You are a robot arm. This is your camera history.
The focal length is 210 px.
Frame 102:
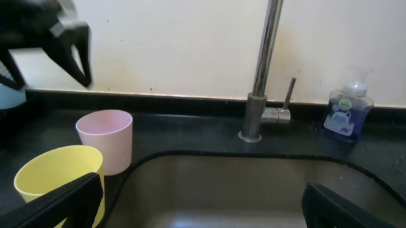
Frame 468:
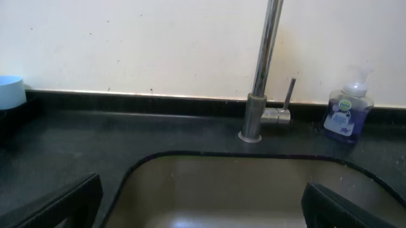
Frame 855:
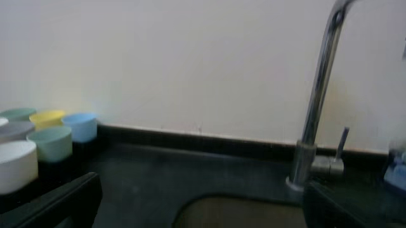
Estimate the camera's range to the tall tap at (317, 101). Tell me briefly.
About 364 millimeters from the camera.
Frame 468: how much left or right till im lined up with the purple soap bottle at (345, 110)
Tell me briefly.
292 millimeters right to line up with the purple soap bottle at (345, 110).
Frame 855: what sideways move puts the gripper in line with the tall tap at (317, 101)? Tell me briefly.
198 millimeters right, more or less.
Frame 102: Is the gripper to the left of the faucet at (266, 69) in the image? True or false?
True
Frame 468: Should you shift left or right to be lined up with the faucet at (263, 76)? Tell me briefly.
I'm going with right.
